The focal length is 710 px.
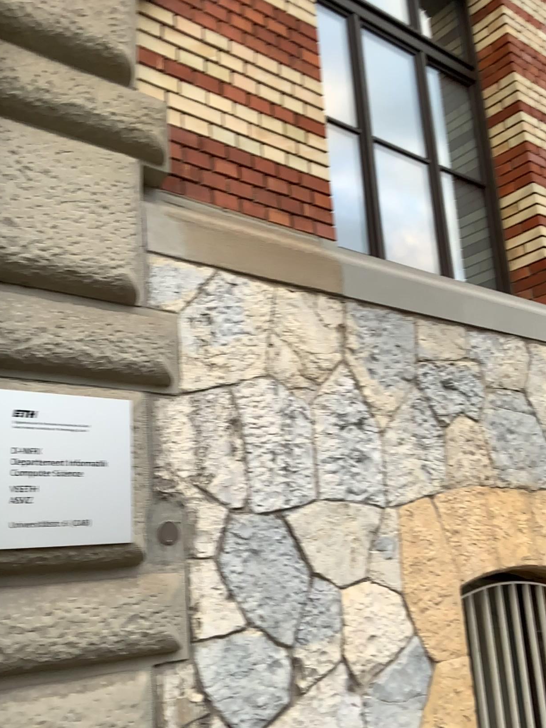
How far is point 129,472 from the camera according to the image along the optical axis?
1993 millimetres

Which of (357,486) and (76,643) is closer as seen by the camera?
(76,643)

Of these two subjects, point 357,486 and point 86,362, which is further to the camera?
point 357,486

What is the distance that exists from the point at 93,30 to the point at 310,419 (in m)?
1.49

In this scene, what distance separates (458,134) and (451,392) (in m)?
2.19

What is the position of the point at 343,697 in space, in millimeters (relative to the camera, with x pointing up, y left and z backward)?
(-1126, -241, -2383)

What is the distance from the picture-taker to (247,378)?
2458 mm

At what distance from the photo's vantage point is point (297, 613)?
92.4 inches

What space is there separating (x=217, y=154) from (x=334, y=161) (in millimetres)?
785

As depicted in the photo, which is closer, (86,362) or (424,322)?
(86,362)

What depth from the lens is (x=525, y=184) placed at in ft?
14.3

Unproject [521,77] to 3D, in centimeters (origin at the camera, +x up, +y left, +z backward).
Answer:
(185, -160, -463)

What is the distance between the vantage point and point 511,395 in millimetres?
3487

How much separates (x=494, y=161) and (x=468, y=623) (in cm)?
285

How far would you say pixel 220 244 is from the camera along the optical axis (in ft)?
8.27

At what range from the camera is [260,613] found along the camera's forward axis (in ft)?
7.40

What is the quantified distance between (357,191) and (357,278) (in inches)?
34.6

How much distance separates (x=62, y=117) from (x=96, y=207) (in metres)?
0.30

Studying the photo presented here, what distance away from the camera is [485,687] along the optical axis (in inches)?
116

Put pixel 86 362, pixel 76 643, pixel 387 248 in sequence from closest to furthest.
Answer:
1. pixel 76 643
2. pixel 86 362
3. pixel 387 248

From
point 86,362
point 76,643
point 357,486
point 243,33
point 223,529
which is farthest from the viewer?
point 243,33

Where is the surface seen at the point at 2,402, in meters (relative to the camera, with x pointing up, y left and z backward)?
(-0.10, 0.69, -1.79)

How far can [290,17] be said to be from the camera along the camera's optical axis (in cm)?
331
